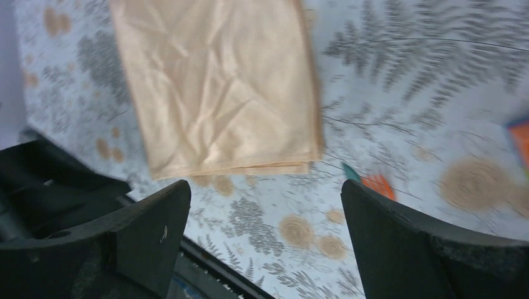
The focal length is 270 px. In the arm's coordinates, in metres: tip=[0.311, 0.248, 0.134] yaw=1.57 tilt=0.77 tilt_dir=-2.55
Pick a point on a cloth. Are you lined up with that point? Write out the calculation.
Cloth: at (215, 53)
Spot straight below the gripper: (331, 141)
Offset right in the image ≈ -0.131 m
Offset up in the image ≈ 0.087 m
Image right, in the arm's axes = (cos(yaw), sin(yaw)) = (cos(1.57), sin(1.57)) = (0.001, 1.000)
Image up, in the arm's axes = (-sin(yaw), cos(yaw)) = (-1.000, 0.001)
Move = offset right · image right + offset up · image up = -0.131 · (0.001, 1.000) + 0.087 · (-1.000, 0.001) = (-0.087, -0.131) m
New position = tip + move = (0.311, 0.248) + (-0.087, -0.131) = (0.224, 0.117) m
Distance to move = √((-0.087)² + (-0.131)²) = 0.157 m
Lined up (within 0.02 m)? 0.157 ≥ 0.02, so no
